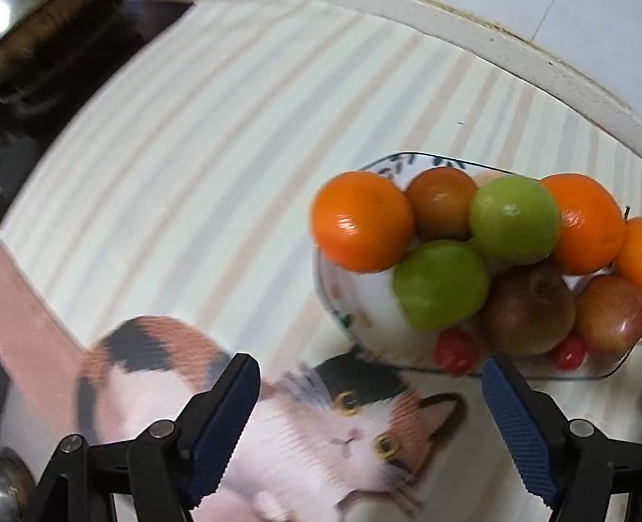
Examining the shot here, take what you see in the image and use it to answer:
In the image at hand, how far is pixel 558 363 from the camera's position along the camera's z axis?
0.617 feet

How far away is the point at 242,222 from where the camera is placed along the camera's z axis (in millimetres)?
268

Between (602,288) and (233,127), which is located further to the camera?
(233,127)

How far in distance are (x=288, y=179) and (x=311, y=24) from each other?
23.1 centimetres

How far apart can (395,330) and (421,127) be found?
0.618 feet

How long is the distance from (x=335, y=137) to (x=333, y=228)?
136mm

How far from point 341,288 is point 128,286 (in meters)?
0.175

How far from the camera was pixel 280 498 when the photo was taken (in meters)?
0.199

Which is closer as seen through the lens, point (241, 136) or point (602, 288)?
point (602, 288)

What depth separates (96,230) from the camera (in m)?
0.273

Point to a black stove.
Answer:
[54,104]

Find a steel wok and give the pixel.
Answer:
[38, 8]

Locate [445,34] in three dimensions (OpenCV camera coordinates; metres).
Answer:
(0.138, -0.271, 0.331)

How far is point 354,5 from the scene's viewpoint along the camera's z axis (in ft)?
1.170

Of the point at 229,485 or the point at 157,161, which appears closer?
the point at 229,485

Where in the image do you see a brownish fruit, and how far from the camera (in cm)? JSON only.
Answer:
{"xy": [528, 317], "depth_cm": 17.5}

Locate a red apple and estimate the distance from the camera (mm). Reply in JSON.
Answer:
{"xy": [615, 314], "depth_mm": 169}

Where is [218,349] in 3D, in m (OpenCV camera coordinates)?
(-0.074, 0.062, 0.236)

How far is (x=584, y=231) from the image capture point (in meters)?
0.177

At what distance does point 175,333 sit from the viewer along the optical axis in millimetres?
241

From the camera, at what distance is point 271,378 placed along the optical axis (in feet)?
0.751

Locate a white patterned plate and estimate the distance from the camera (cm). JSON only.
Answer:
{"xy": [360, 314], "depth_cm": 22.2}
